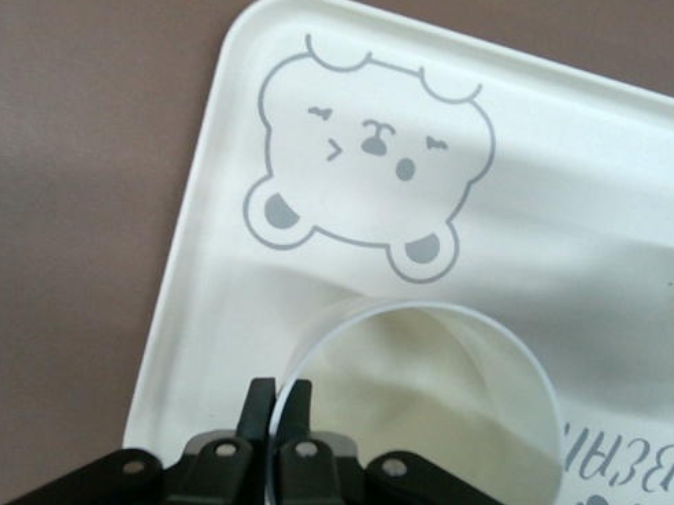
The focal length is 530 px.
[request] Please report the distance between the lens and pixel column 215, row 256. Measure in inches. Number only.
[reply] 8.5
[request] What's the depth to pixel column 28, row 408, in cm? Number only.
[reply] 21.3
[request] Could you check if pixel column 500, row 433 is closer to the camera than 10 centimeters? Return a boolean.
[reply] False
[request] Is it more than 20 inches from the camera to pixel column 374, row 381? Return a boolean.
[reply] False
